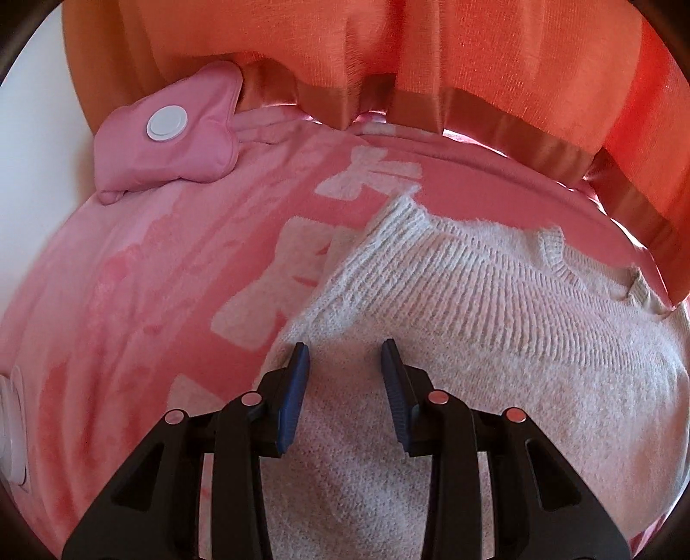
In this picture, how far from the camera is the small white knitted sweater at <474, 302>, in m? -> 0.131
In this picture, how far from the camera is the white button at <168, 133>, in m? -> 0.194
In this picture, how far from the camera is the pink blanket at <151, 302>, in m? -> 0.150
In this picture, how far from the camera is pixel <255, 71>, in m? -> 0.208
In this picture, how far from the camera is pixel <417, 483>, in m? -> 0.084
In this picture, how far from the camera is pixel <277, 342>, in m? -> 0.118
